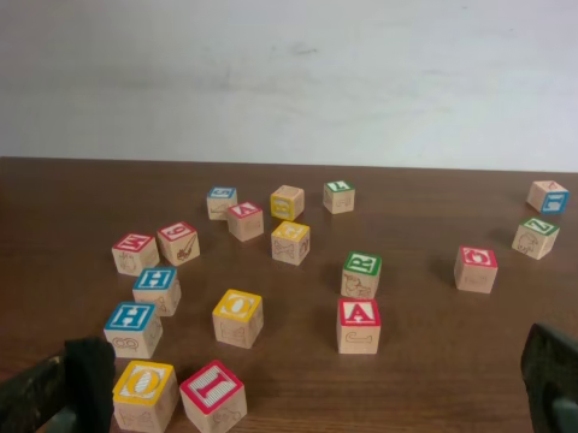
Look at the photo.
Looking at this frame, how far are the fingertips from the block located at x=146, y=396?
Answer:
18.8 cm
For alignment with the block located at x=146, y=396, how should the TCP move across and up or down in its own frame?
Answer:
left by 9.7 cm; down by 13.0 cm
